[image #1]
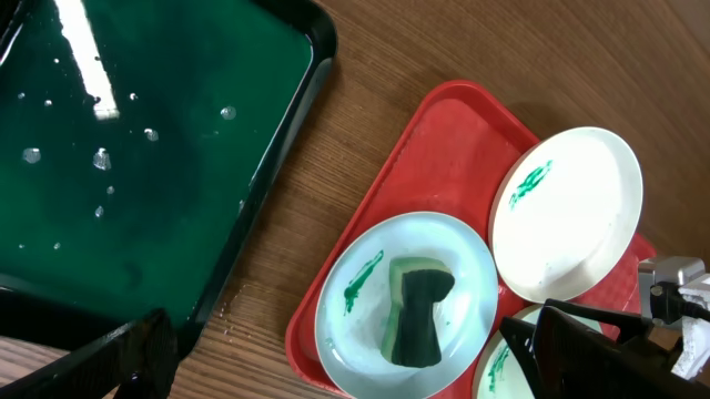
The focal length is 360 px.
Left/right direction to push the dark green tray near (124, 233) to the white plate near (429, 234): right.
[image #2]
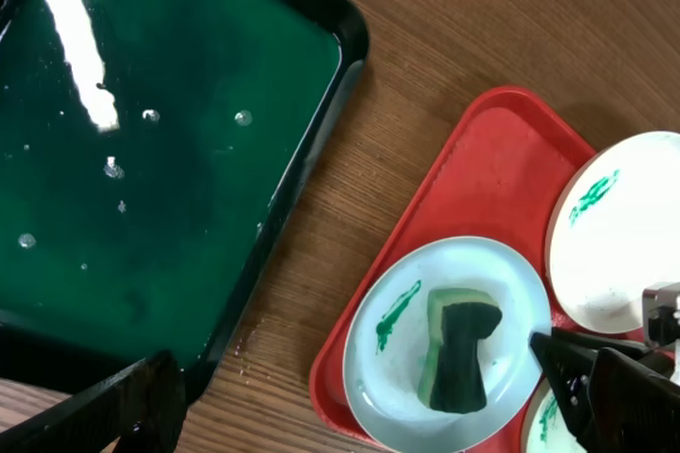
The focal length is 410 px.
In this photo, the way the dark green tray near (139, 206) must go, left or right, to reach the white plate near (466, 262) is right.
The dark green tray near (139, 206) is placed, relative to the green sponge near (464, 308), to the left in this shot.
